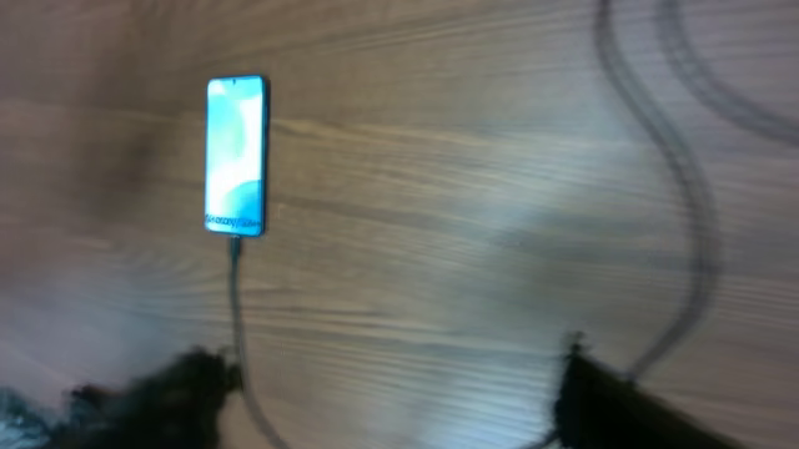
length the phone please
In cm, please. Format: JSON
=> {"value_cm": 15.9}
Camera distance of the phone (cm)? Format: JSON
=> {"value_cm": 40.6}
